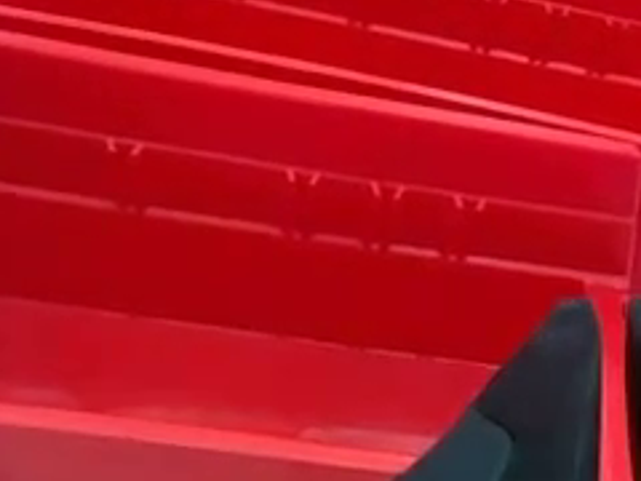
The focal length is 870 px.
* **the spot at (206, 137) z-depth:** 23.9 centimetres
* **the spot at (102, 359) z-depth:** 28.9 centimetres
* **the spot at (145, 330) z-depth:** 29.6 centimetres
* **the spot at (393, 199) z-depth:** 24.4 centimetres
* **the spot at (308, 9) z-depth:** 32.3 centimetres
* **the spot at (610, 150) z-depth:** 22.4 centimetres
